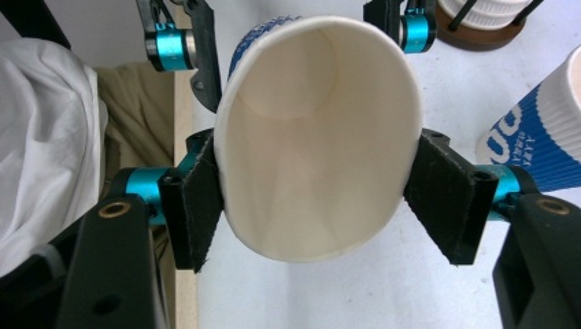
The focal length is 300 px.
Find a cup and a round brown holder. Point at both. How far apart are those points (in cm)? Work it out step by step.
Cup: pixel (317, 130), depth ≈ 15.6 cm
Round brown holder: pixel (470, 39), depth ≈ 26.7 cm
Difference in the image plane ≈ 17.8 cm
Depth difference = 26.7 - 15.6 = 11.1 cm
Distance = √(difference in the image plane² + depth difference²) = √(17.8² + 11.1²) = 21.0 cm
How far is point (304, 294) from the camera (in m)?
0.194
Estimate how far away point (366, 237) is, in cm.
11.3
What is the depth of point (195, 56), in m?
0.115
